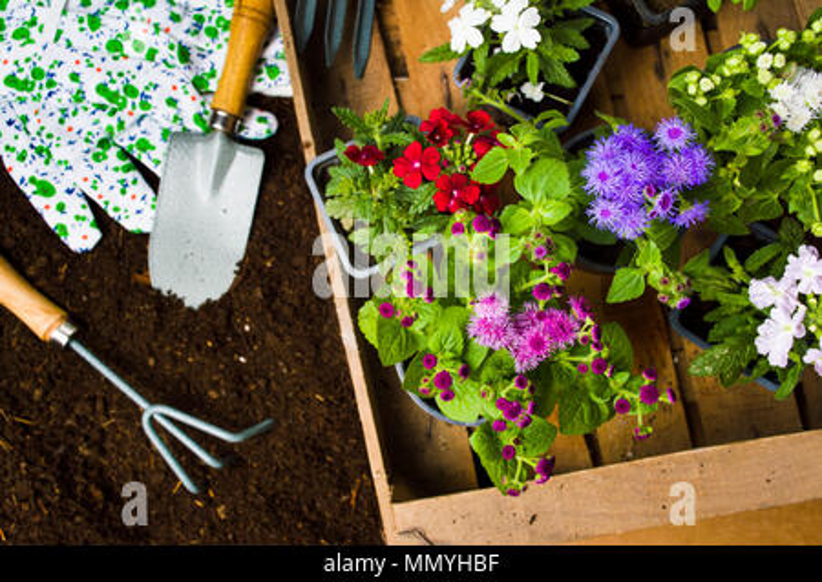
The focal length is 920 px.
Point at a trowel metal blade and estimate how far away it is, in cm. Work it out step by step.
Pixel: (203, 216)
Edge pixels: (185, 303), (221, 134)
Size in the image = sqrt((221 - 185)^2 + (303 - 134)^2) = 173 px
True size: about 15.1 cm
Distance from the camera = focal length * true size / size in the image = 920 * 15.1 / 173 = 80.3 cm
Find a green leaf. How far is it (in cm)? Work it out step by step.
Pixel: (585, 405)
Edge pixels: (565, 433), (605, 378)
Size in the image = sqrt((605 - 565)^2 + (433 - 378)^2) = 68 px
True size: about 3.9 cm
Distance from the camera = focal length * true size / size in the image = 920 * 3.9 / 68 = 52.8 cm
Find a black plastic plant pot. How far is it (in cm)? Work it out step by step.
Pixel: (700, 309)
Edge pixels: (706, 349), (731, 238)
Size in the image = sqrt((731 - 706)^2 + (349 - 238)^2) = 114 px
True size: about 7.5 cm
Distance from the camera = focal length * true size / size in the image = 920 * 7.5 / 114 = 60.5 cm
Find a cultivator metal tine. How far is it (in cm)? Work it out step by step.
Pixel: (189, 442)
Edge pixels: (147, 435), (267, 429)
Size in the image = sqrt((267 - 147)^2 + (435 - 429)^2) = 120 px
True size: about 10.1 cm
Distance from the camera = focal length * true size / size in the image = 920 * 10.1 / 120 = 77.4 cm
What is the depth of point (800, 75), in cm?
53.9
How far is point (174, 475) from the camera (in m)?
0.80
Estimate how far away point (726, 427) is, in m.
0.62
